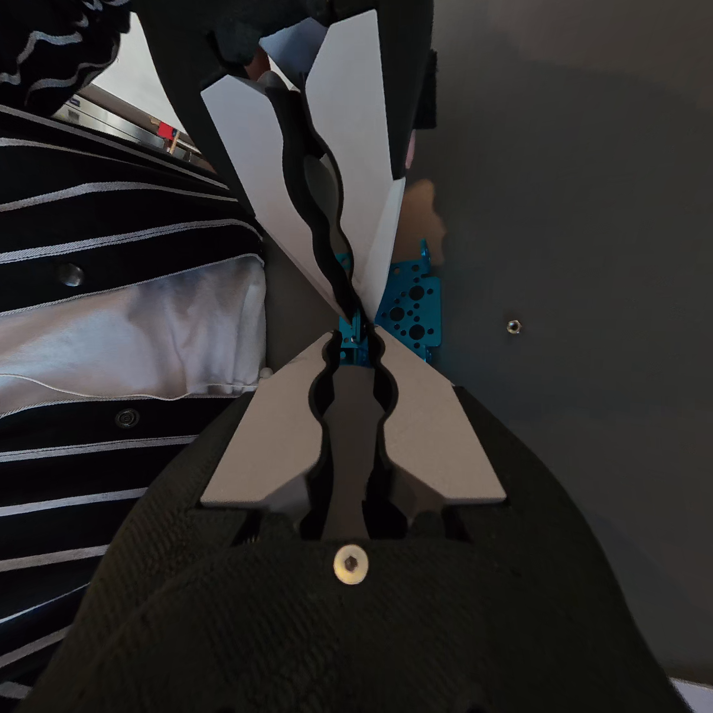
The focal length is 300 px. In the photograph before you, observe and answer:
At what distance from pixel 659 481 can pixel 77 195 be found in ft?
1.099

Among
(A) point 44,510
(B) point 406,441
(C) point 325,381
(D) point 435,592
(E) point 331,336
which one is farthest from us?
(A) point 44,510

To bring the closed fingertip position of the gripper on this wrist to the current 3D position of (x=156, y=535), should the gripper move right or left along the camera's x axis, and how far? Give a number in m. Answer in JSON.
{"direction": "left", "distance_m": 0.037}

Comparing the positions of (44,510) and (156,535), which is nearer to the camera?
(156,535)

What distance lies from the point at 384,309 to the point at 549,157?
0.096m

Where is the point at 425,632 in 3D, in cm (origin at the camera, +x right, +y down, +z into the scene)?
(1.0, 4.0, 4.3)

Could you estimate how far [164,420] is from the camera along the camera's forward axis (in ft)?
0.733

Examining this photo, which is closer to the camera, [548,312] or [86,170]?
[548,312]

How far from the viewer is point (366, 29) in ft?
0.269

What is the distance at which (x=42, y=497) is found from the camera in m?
0.186

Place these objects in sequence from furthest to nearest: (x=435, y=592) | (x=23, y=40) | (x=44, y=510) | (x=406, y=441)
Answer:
(x=23, y=40)
(x=44, y=510)
(x=406, y=441)
(x=435, y=592)

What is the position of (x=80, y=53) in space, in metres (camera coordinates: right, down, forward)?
(-0.215, -0.236, 0.233)

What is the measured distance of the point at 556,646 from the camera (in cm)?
4.2

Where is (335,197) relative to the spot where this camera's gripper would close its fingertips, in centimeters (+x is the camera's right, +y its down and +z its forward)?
(-1.2, -8.7, 3.5)

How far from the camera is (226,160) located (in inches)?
4.40

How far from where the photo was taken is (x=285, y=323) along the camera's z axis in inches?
10.53

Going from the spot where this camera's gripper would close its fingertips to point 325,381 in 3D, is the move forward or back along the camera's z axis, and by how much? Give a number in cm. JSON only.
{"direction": "back", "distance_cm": 4.8}

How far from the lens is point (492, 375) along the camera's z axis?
0.437 feet

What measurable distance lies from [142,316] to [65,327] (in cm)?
4.4

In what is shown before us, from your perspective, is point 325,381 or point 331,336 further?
point 331,336

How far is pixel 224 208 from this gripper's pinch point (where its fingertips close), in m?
0.204

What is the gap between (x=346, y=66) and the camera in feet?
0.286

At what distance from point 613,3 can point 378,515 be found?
0.812ft

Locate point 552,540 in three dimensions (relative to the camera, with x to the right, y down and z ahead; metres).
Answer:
(0.037, 0.035, 0.057)

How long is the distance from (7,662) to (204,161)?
3211 millimetres

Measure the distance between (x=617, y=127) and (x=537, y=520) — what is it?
0.458 feet

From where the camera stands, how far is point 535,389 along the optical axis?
120 mm
